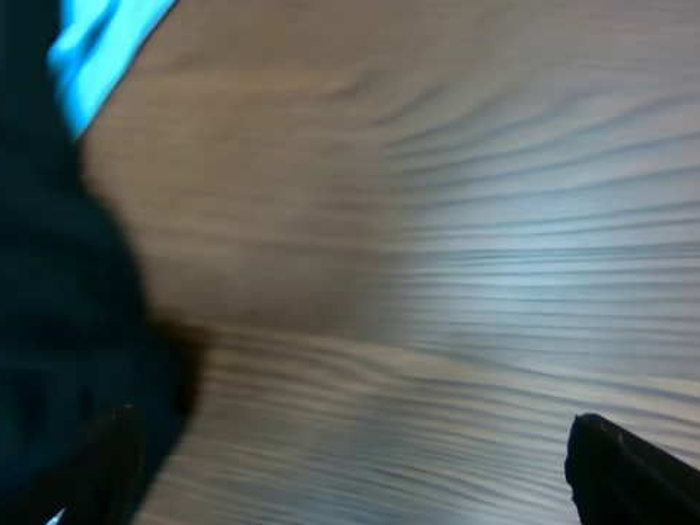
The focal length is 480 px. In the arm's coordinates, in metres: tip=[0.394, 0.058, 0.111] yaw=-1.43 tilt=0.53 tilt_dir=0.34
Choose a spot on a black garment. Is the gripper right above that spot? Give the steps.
Black garment: at (26, 349)
Going straight down, the gripper lands at: (385, 356)
Error right in the picture ≈ -0.166 m
Error up in the picture ≈ -0.001 m
Picture right, in the arm's axes = (cos(yaw), sin(yaw)) = (cos(-1.43), sin(-1.43)) = (0.140, -0.990)
Picture up, in the arm's axes = (-sin(yaw), cos(yaw)) = (0.990, 0.140)
Move = error right × picture right + error up × picture up = -0.166 × (0.140, -0.990) + (-0.001) × (0.990, 0.140) = (-0.024, 0.164) m
Goal = tip + move = (0.394, 0.058) + (-0.024, 0.164) = (0.370, 0.222) m
Distance to move = √((-0.024)² + 0.164²) = 0.166 m
Lined up (within 0.02 m)? 0.166 ≥ 0.02, so no
